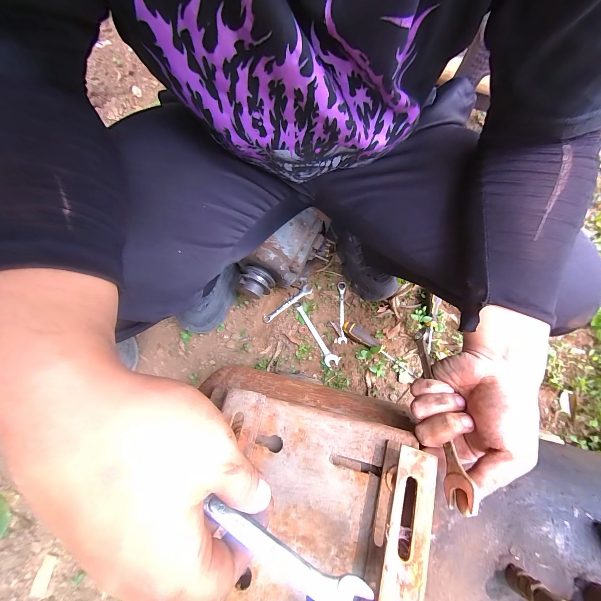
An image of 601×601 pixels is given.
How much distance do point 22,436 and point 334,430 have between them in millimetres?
220

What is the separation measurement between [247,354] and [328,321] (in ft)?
0.663

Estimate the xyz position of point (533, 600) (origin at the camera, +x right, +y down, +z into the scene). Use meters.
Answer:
(0.167, 0.216, 0.183)

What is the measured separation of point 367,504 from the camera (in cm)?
22.3

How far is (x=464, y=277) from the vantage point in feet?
0.906

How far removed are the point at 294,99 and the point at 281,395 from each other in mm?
299

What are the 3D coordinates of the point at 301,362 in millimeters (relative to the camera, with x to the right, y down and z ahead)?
(2, 139, 571)

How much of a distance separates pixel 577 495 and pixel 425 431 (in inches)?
6.62

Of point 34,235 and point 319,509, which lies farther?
point 319,509

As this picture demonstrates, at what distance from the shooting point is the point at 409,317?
60.6cm

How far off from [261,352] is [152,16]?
0.513 metres

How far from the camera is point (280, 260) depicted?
0.507 metres

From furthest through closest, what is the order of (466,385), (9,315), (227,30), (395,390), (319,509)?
(395,390) → (466,385) → (319,509) → (227,30) → (9,315)

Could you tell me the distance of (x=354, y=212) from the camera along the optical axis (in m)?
0.410

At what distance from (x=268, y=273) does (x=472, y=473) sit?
43.8 centimetres

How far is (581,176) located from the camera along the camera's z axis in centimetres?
22.3

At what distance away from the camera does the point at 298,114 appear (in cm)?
22.1

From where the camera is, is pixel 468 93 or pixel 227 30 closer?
pixel 227 30

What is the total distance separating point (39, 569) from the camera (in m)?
0.420

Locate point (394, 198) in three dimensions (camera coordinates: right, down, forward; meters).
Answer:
(0.127, -0.139, 0.344)

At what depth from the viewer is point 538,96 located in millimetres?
205

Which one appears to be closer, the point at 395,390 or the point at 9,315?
the point at 9,315

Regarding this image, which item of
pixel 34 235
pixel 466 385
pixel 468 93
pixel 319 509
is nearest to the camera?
pixel 34 235
